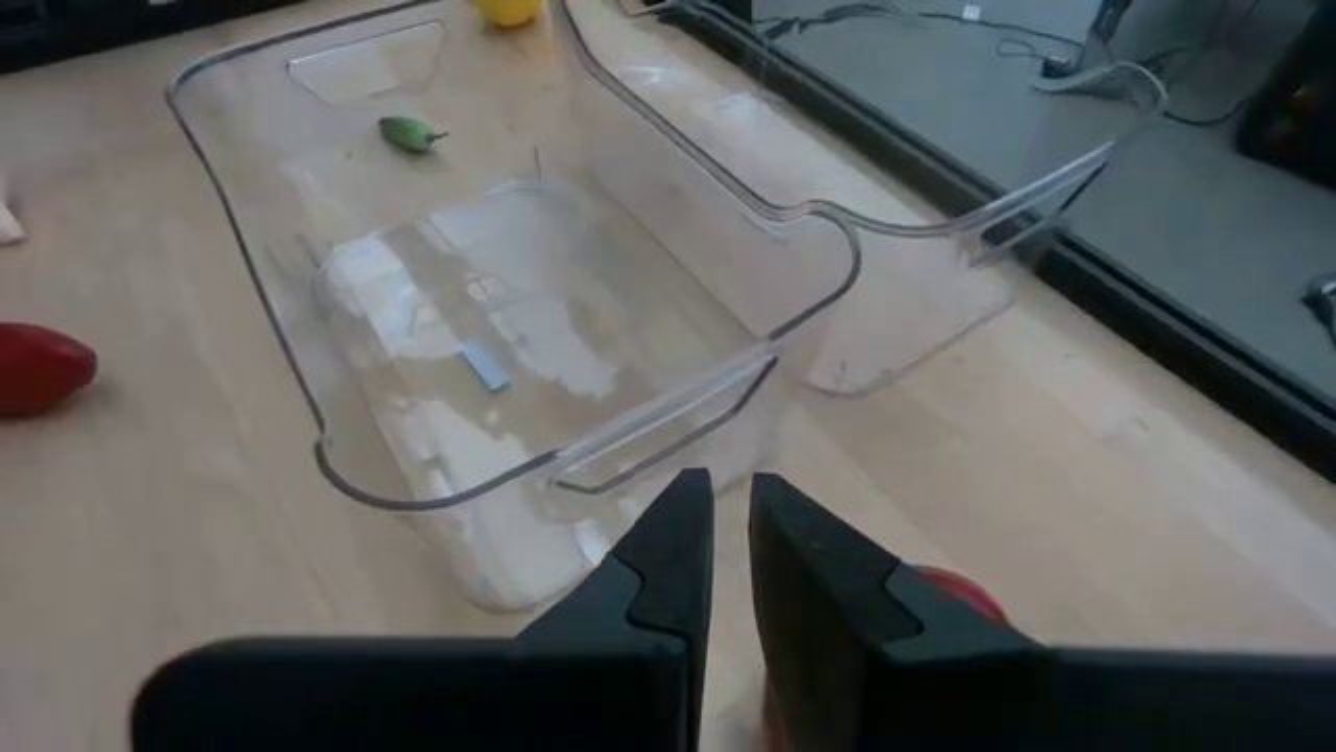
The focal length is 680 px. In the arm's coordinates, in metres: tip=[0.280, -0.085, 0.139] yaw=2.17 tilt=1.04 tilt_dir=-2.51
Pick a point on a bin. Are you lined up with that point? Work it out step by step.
Bin: at (541, 314)
Going straight down, the gripper lands at: (727, 720)
Gap right in the image ≈ -0.084 m
Gap up in the image ≈ 0.185 m
Image right, in the arm's axes = (cos(yaw), sin(yaw)) = (cos(2.17), sin(2.17)) = (-0.564, 0.826)
Image up, in the arm's axes = (-sin(yaw), cos(yaw)) = (-0.826, -0.564)
Move = gap right * image right + gap up * image up = -0.084 * (-0.564, 0.826) + 0.185 * (-0.826, -0.564) = (-0.105, -0.174) m
Target = tip + move = (0.280, -0.085) + (-0.105, -0.174) = (0.175, -0.259) m
Distance to move = sqrt((-0.105)^2 + (-0.174)^2) = 0.203 m
Lined up (within 0.02 m)? 0.203 >= 0.02, so no
